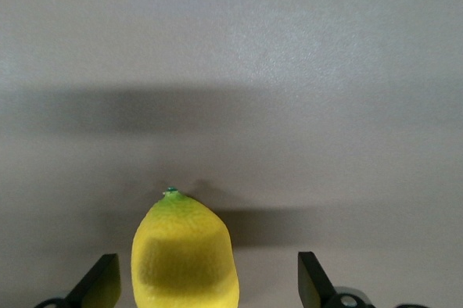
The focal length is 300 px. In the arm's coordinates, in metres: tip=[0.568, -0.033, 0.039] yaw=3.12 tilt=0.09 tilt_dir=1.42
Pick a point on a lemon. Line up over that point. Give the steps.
Lemon: at (184, 266)
Going straight down, the gripper lands at: (209, 256)
Gap right in the image ≈ -0.012 m
Gap up in the image ≈ 0.000 m
Image right, in the arm's axes = (cos(yaw), sin(yaw)) = (cos(3.12), sin(3.12)) = (-1.000, 0.022)
Image up, in the arm's axes = (-sin(yaw), cos(yaw)) = (-0.022, -1.000)
Move = gap right × image right + gap up × image up = -0.012 × (-1.000, 0.022) + 0.000 × (-0.022, -1.000) = (0.012, 0.000) m
New position = tip + move = (0.568, -0.033) + (0.012, 0.000) = (0.580, -0.033) m
Distance to move = √(0.012² + 0.000²) = 0.012 m
Lined up to begin with (within 0.02 m)? 0.012 < 0.02, so yes
